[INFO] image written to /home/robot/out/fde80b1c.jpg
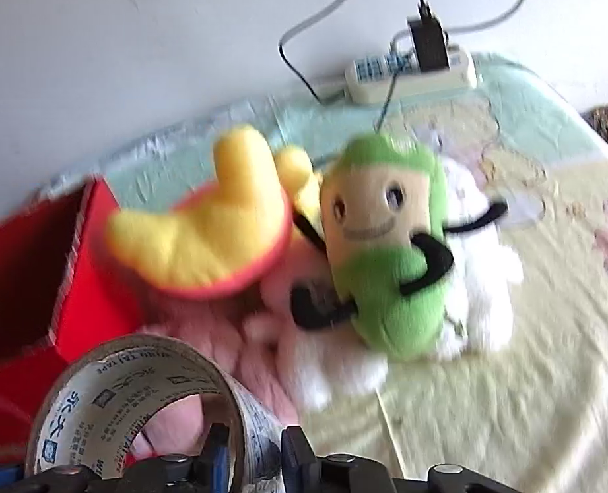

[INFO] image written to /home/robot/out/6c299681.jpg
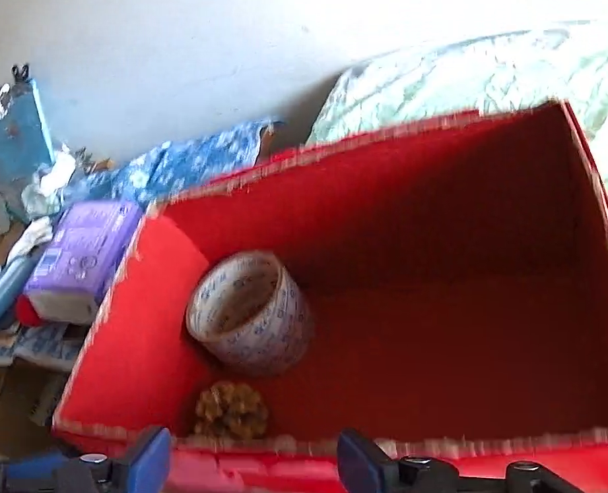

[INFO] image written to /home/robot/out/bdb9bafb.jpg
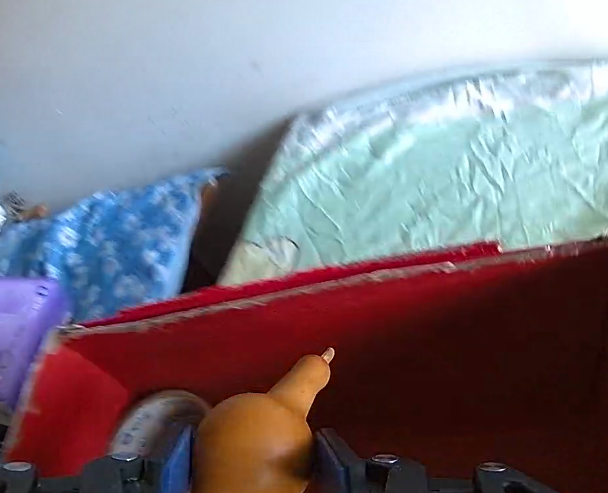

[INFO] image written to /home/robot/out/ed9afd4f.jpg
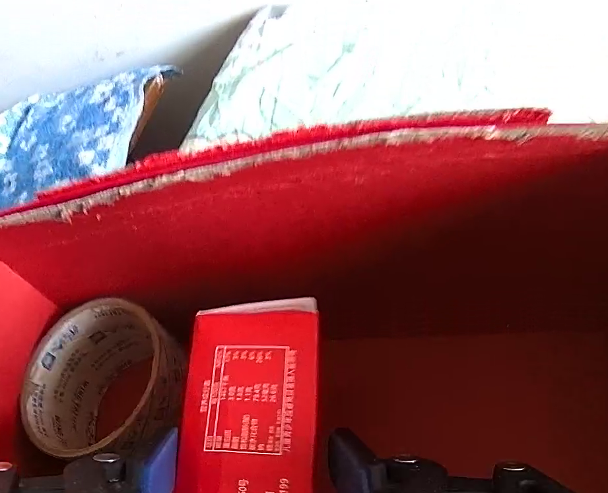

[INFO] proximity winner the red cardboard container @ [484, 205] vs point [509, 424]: red cardboard container @ [484, 205]
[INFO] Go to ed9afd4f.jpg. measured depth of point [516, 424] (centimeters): 19.2
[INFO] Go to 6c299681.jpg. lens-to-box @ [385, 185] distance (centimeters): 30.0
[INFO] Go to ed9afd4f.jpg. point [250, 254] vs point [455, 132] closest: point [455, 132]
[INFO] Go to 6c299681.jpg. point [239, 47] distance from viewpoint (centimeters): 68.7
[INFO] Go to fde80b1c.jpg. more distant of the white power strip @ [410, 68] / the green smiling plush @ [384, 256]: white power strip
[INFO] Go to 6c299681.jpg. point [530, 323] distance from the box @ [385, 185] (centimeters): 12.8
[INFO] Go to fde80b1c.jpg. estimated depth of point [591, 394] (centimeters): 25.4
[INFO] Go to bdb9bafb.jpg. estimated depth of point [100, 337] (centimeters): 23.8
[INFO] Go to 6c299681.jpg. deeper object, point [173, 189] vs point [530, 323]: point [173, 189]
